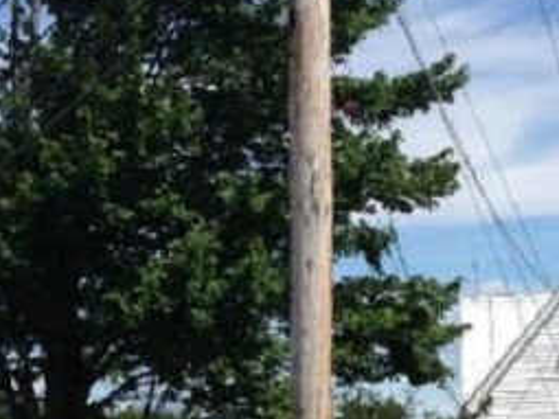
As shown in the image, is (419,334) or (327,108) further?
(419,334)

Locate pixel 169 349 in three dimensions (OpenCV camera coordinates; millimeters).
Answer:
(-1309, 1677, 25088)

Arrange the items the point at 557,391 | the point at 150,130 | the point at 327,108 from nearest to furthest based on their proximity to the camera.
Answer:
the point at 327,108, the point at 150,130, the point at 557,391

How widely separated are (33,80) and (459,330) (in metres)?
6.22

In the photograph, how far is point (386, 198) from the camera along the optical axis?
84.0 ft

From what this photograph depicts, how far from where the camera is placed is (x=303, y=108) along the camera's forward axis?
14.3 m

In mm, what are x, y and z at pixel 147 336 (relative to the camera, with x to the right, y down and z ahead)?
(-1574, 1523, 25136)

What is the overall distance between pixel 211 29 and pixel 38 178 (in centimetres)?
276

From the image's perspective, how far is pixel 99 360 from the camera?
27.2m

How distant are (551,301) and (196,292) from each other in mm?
15570

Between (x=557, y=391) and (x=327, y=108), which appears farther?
(x=557, y=391)

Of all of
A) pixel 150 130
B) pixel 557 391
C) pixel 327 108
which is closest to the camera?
pixel 327 108

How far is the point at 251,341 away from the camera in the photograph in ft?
81.3

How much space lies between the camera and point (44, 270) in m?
25.7

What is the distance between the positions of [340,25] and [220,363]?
4.35 m

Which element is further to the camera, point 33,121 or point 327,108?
point 33,121

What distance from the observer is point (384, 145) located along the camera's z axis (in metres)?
25.4

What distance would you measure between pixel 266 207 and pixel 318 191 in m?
10.2

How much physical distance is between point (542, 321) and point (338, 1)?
1404cm

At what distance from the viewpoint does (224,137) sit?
25695 mm

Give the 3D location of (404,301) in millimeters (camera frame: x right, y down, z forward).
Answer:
(1548, 1144, 26260)

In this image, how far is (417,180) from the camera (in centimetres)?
2563

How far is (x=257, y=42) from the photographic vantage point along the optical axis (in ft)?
83.1
